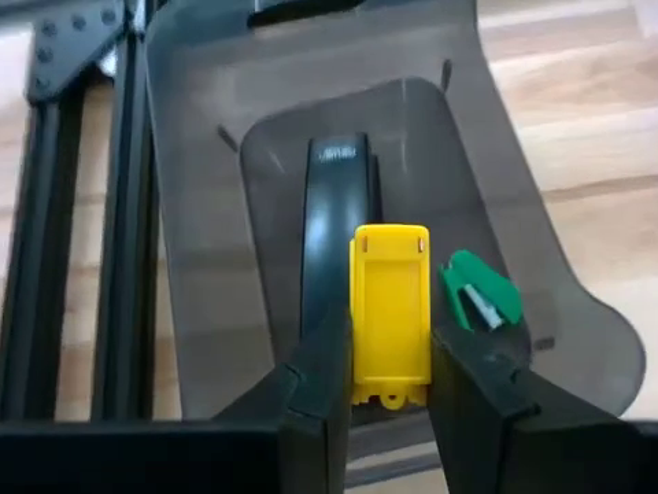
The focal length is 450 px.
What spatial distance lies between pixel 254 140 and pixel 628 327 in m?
0.216

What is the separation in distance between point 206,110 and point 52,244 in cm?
11.6

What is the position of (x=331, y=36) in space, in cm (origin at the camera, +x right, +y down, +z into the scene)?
(0.2, -12.8, 27.1)

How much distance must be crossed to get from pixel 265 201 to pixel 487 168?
0.121 metres

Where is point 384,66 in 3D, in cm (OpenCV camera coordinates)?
(3.3, -10.5, 25.9)

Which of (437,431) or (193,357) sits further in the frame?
(193,357)

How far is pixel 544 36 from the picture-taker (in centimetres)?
24.6

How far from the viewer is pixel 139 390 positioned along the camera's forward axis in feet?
0.716

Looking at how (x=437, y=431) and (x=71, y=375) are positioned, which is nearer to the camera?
(x=437, y=431)

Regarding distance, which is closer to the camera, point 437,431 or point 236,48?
point 437,431

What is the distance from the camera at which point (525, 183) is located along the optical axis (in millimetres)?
224

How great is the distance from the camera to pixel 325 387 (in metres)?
0.068

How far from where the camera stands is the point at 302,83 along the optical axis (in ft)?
0.870

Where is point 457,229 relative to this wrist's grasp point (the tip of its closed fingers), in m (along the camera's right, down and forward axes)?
(0.051, -0.029, 0.115)

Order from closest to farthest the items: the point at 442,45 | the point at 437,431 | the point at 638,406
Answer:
the point at 437,431 → the point at 638,406 → the point at 442,45

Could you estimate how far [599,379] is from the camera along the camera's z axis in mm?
192

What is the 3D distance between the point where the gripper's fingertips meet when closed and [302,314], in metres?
0.063

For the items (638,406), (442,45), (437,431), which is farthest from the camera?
(442,45)

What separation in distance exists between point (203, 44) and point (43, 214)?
0.138 meters

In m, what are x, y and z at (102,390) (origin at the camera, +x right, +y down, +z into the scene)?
(-0.109, 0.069, 0.215)

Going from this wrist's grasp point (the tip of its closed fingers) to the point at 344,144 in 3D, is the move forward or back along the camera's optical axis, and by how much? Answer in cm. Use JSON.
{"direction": "forward", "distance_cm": 9.7}

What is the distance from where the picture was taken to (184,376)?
0.228 m

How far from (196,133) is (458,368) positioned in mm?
230

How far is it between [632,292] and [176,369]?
22.6 centimetres

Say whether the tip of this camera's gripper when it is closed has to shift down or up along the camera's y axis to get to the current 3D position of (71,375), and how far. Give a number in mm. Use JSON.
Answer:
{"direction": "down", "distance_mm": 48}

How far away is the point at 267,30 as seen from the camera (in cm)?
27.9

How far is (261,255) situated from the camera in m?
0.239
